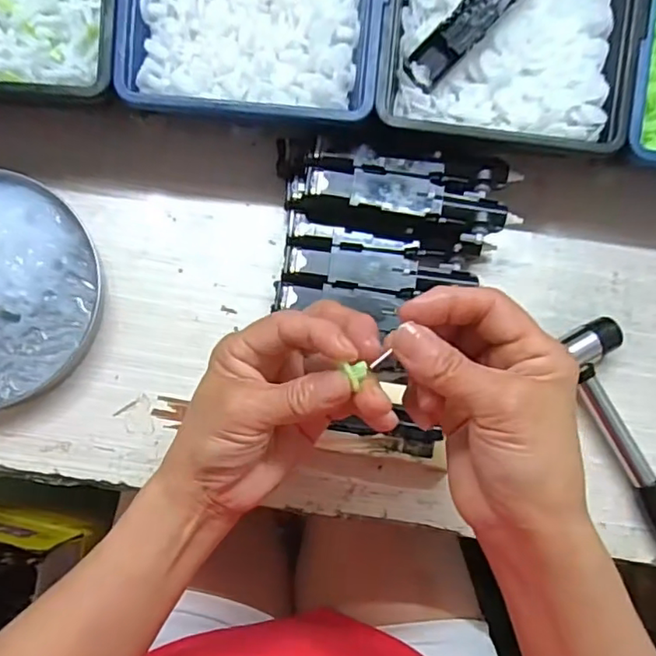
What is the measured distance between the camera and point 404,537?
0.446 m

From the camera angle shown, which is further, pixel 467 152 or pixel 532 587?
pixel 467 152

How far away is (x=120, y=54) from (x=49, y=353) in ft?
0.574

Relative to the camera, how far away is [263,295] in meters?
0.372

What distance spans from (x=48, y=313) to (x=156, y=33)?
174 millimetres

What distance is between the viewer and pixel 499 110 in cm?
37.6

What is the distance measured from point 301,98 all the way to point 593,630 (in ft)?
1.058

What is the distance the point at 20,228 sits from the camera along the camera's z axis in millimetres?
354

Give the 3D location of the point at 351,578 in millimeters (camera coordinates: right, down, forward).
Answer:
(19, 211, 456)

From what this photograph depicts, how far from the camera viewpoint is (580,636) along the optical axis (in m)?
0.235

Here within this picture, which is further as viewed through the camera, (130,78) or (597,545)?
(130,78)

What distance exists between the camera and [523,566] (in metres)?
0.234

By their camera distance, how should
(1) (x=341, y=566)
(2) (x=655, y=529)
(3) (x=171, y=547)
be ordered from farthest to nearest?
1. (1) (x=341, y=566)
2. (2) (x=655, y=529)
3. (3) (x=171, y=547)

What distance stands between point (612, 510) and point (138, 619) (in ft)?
0.934

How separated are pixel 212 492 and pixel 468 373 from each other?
130mm

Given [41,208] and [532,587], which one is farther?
[41,208]

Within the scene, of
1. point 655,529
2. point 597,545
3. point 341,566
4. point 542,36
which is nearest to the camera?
point 597,545

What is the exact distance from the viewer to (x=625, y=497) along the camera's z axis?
0.348 meters

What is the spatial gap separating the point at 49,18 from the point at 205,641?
16.11 inches

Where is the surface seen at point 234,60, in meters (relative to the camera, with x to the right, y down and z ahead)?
(-0.055, -0.150, 0.364)

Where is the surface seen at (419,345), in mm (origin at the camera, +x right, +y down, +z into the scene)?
(37, 10, 243)

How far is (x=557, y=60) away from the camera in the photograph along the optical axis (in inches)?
14.81

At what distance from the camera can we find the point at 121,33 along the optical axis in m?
0.348
